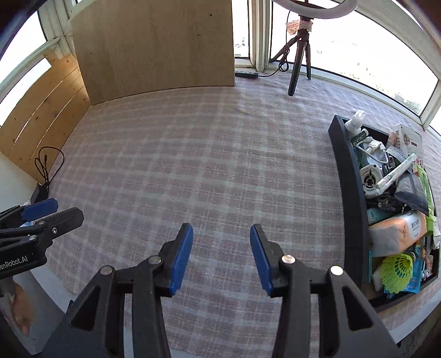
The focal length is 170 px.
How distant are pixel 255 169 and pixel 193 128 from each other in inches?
5.22

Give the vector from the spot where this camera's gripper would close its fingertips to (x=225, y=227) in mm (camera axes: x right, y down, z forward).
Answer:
(4, 17, 66)

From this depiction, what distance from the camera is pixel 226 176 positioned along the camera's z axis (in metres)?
0.229

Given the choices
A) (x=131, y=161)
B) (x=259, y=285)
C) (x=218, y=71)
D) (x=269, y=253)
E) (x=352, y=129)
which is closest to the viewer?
(x=269, y=253)

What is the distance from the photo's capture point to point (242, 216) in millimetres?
200

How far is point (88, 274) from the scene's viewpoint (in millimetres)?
167

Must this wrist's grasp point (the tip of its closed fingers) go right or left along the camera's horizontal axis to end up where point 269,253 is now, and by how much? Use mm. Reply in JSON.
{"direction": "right", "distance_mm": 24}

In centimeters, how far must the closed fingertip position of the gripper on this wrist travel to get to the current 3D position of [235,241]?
6.7

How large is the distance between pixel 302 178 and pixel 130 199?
0.249 meters

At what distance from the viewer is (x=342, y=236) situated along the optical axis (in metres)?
0.172

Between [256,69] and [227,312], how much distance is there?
21.05 inches

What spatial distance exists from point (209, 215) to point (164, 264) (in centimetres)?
13.3

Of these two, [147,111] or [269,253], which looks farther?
[147,111]

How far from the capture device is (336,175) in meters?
0.216

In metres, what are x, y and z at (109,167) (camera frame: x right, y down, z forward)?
(-0.207, -0.028, 0.266)

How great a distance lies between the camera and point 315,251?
0.553ft

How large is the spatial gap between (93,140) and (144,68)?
23.1 cm

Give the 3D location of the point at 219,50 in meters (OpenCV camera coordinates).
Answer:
(-0.002, -0.304, 0.303)

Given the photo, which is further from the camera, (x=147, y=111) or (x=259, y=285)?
(x=147, y=111)

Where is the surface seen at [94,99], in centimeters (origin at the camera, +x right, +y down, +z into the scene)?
(-43.6, -28.8, 41.5)

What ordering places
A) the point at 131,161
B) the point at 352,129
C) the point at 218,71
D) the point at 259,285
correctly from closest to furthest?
the point at 259,285, the point at 352,129, the point at 131,161, the point at 218,71

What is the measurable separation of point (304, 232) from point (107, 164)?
34.4 centimetres

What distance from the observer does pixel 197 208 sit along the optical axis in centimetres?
21.0

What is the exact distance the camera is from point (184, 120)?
0.300 meters

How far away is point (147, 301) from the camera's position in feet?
0.156

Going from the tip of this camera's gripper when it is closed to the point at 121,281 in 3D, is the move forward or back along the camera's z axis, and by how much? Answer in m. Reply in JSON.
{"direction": "back", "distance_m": 0.069}

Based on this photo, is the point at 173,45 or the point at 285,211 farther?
the point at 173,45
